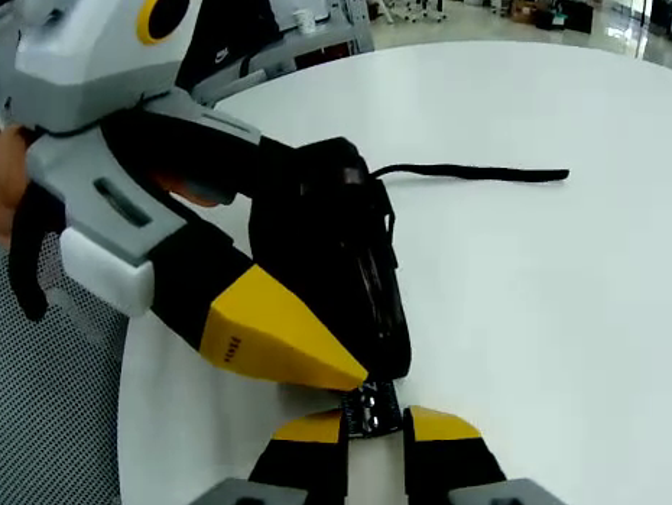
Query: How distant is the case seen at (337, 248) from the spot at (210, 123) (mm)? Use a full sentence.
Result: Taking depth into account, the spot at (210, 123) and the case seen at (337, 248) are 93 mm apart.
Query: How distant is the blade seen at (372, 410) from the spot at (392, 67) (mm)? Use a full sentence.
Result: Taking depth into account, the spot at (392, 67) and the blade seen at (372, 410) are 390 mm apart.
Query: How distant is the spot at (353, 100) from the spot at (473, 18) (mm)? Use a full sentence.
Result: Taking depth into account, the spot at (473, 18) and the spot at (353, 100) are 4531 mm apart.
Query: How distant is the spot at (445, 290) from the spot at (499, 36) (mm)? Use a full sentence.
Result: Taking depth into account, the spot at (499, 36) and the spot at (445, 290) are 3739 mm apart.
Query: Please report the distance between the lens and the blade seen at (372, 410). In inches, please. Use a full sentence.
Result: From the viewpoint of this photo, the blade seen at (372, 410) is 4.3 in away.
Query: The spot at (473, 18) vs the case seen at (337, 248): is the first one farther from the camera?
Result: yes
